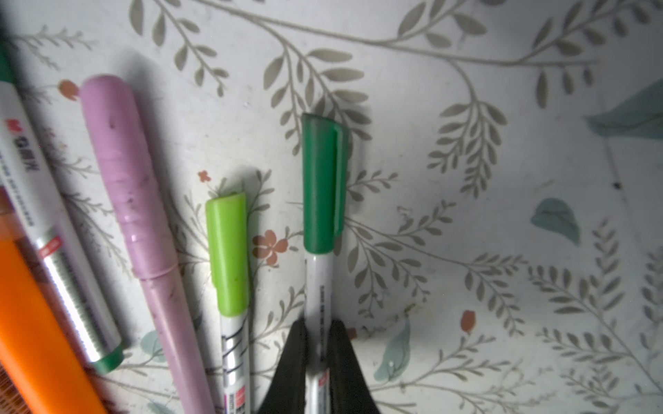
What is the depth value of point [83, 68]? Give it in mm. A rough figure will do.
Answer: roughly 73 millimetres
As seen in the photo, which lies farther from the camera: point [250, 306] or point [486, 55]?
Answer: point [250, 306]
Tell me the distance from the viewpoint to point [84, 148]. Give it in mm. A rough figure will do.
Answer: roughly 79 millimetres
Checking: how far is point [264, 142] from my camera right now? Give it in mm. A rough figure will do.
Answer: roughly 78 millimetres
Give an estimate of the distance between point [486, 55] and point [299, 211]. Give it in mm. A rough figure will do.
Answer: roughly 75 millimetres
